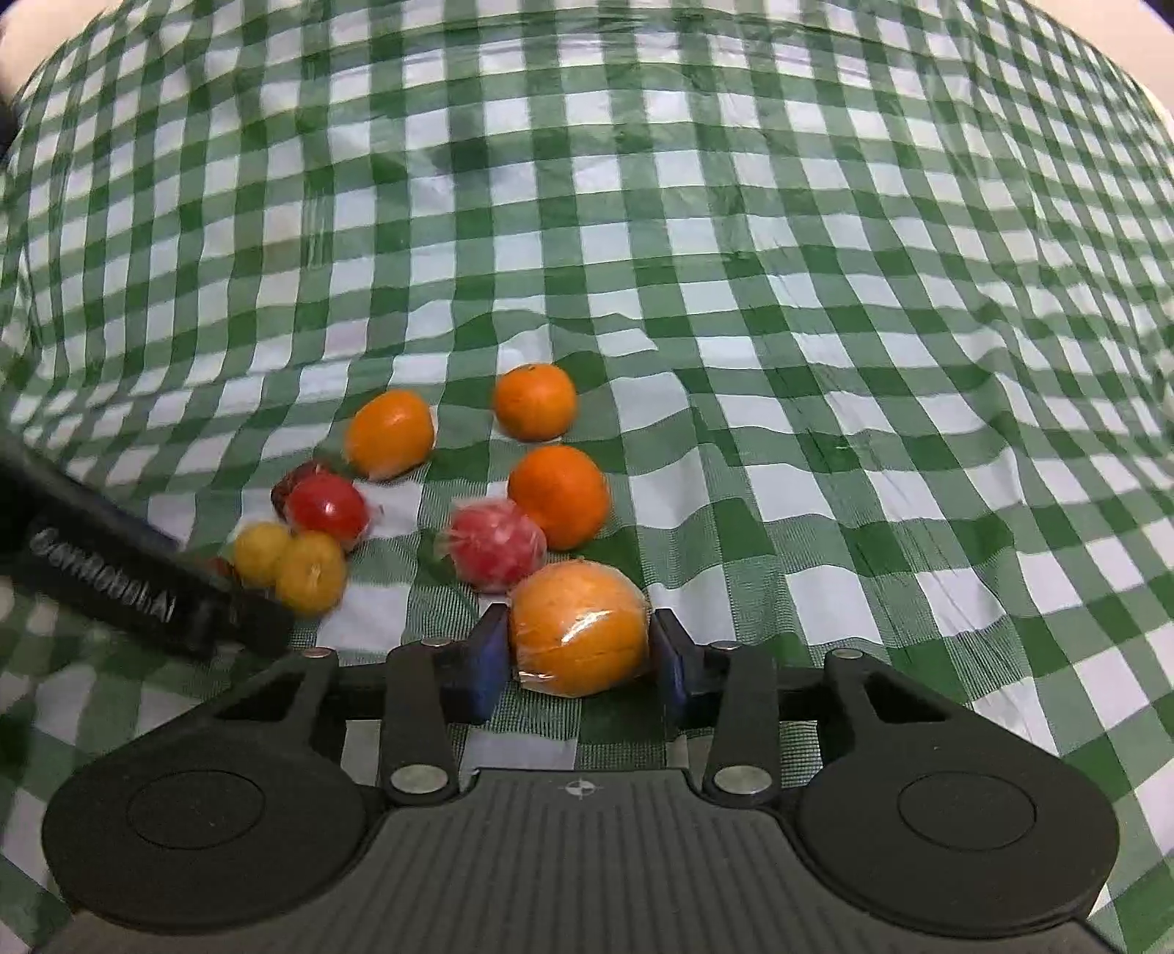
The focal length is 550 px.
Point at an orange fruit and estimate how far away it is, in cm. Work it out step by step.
Position in the image: (560, 488)
Endpoints: (530, 452), (594, 534)
Span in the image = √((594 − 530)² + (534 − 452)²) = 104 px
Physical span ≈ 3.4 cm
Depth = focal length × physical span / span in the image = 550 × 3.4 / 104 = 18.0 cm
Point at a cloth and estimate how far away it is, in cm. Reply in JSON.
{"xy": [845, 269], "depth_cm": 29.4}
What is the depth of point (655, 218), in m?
0.323
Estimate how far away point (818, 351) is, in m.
0.259
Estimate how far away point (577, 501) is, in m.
0.168
